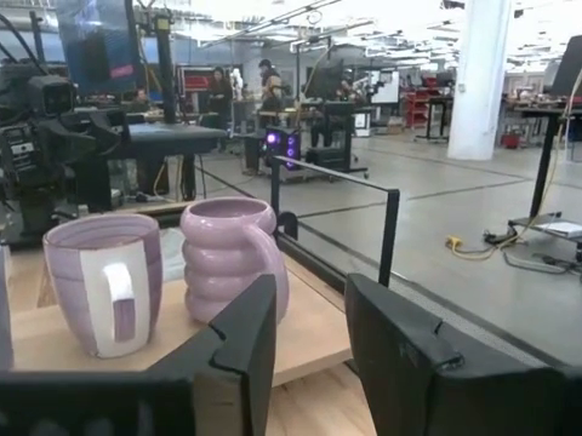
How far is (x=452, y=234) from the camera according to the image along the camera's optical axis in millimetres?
3162

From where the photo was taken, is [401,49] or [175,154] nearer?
[175,154]

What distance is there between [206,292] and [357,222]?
3.096 metres

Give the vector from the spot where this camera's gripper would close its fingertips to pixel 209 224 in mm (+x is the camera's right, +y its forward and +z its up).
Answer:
(-74, 216, 14)

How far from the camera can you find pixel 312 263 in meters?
0.579

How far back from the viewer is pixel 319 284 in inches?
21.22

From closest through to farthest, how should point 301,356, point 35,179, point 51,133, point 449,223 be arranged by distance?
point 301,356
point 51,133
point 35,179
point 449,223

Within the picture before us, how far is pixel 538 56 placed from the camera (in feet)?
16.620

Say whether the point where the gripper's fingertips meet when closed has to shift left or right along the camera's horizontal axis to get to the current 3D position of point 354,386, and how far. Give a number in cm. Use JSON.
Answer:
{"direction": "right", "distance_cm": 5.2}

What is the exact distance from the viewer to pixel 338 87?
467.8 cm

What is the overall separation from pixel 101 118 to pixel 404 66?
563.8 cm

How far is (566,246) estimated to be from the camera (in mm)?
2933

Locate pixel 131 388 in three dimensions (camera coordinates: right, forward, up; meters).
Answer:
(-0.015, 0.035, -0.016)

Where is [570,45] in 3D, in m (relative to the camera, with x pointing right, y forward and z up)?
(1.793, 2.604, 1.111)

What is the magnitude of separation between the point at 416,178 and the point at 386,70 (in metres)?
1.578

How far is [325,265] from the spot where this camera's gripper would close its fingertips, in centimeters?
45.9

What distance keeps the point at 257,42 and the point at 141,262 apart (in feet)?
17.197

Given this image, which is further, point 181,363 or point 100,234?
point 100,234

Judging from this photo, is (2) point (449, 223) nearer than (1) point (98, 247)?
No

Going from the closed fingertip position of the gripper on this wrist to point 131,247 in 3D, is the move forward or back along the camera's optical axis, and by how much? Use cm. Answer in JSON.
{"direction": "forward", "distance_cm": 17.2}

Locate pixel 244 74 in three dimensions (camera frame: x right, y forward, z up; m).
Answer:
(-0.607, 5.063, 1.852)

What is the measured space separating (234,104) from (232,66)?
483mm

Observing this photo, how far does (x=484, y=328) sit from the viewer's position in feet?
6.309

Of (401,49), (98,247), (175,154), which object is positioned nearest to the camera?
(98,247)

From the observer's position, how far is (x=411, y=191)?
4314 millimetres

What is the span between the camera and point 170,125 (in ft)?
4.473

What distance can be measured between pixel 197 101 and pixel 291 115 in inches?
45.87
